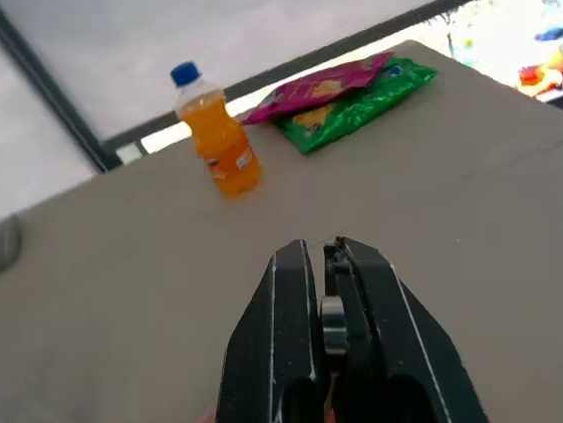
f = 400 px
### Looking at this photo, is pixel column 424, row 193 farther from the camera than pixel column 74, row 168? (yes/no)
no

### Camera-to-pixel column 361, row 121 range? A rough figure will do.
50 cm

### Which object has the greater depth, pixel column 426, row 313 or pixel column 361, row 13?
pixel column 361, row 13

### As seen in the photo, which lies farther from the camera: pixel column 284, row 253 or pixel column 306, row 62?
pixel column 306, row 62

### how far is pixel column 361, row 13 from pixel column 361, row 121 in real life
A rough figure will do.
36 cm

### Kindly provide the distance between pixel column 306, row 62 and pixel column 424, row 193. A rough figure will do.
49 cm

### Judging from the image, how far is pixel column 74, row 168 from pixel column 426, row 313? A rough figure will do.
92 cm

